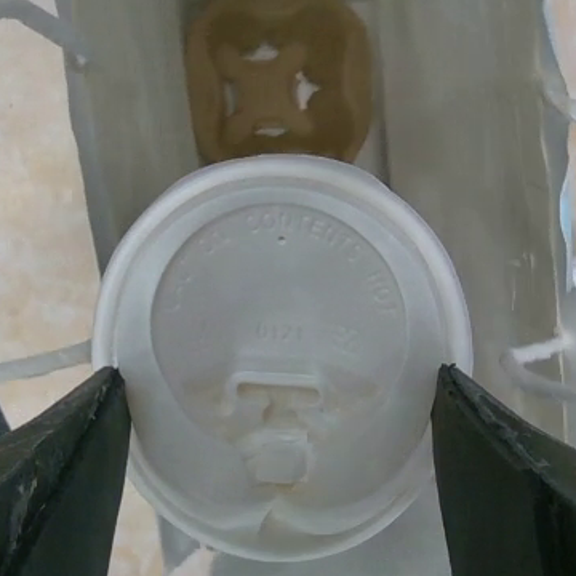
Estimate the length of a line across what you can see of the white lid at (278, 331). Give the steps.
True size ≈ 8.9 cm
Edge pixels: (222, 164), (350, 546)
Size in the image = √((350 − 222)² + (546 − 164)²) = 403 px
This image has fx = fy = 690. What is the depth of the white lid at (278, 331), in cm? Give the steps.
Depth = focal length × true size ÷ size in the image = 690 × 8.9 ÷ 403 = 15.2 cm
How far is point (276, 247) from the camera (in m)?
0.14
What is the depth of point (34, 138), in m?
0.41
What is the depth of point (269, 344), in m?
0.15
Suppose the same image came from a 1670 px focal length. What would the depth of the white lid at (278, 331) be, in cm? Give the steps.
Depth = focal length × true size ÷ size in the image = 1670 × 8.9 ÷ 403 = 36.9 cm
